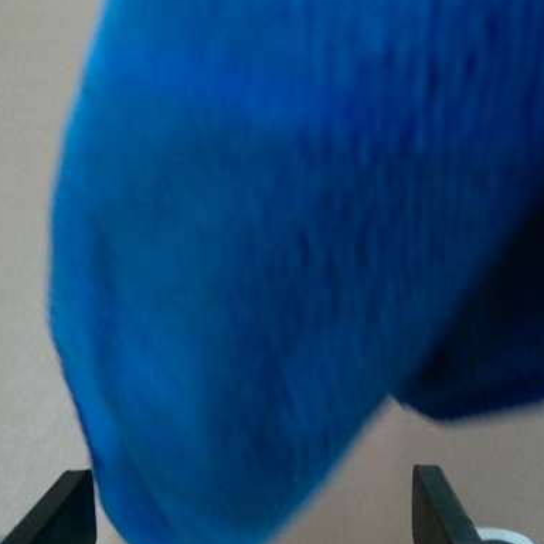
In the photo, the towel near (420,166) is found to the right of the gripper.
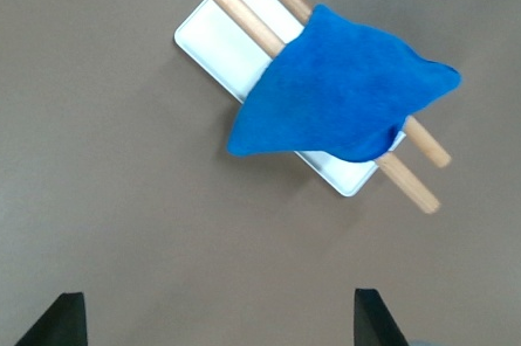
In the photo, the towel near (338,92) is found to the right of the gripper.
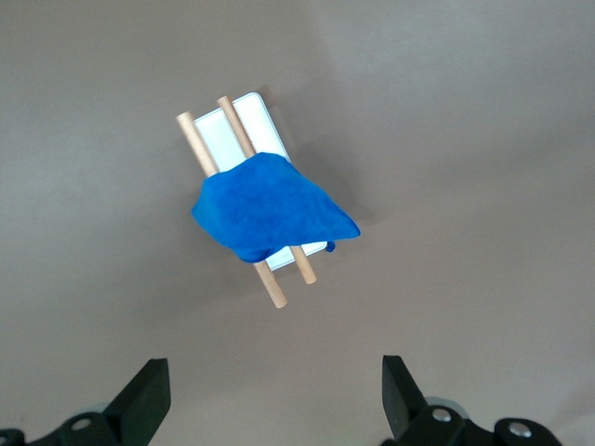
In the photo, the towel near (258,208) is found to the left of the gripper.
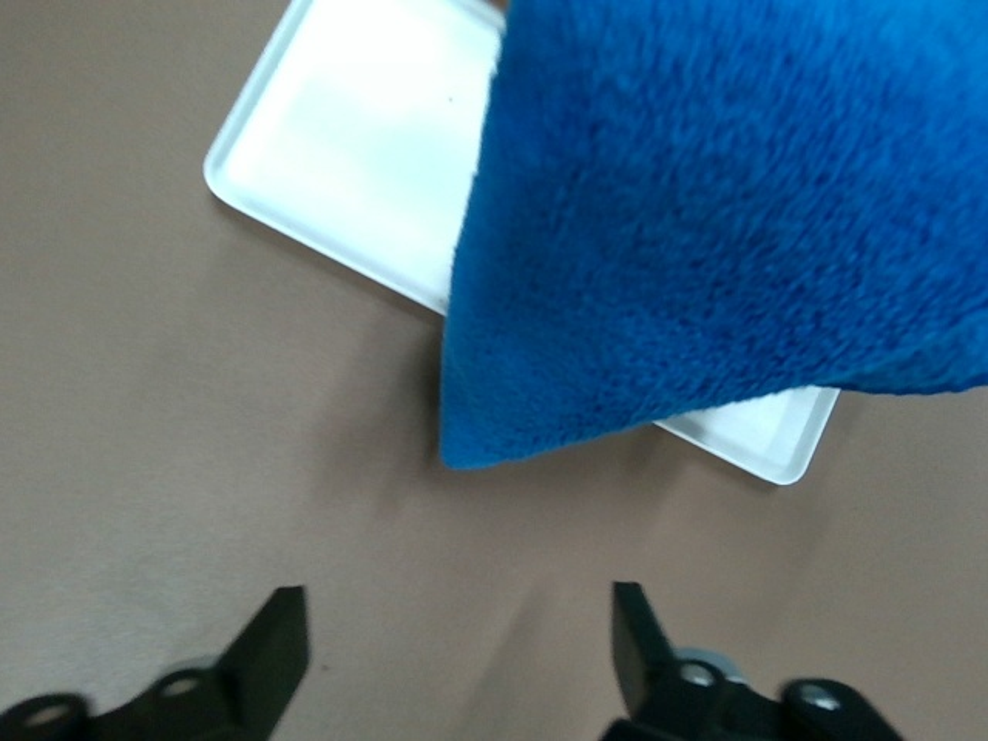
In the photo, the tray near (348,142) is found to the left of the gripper.
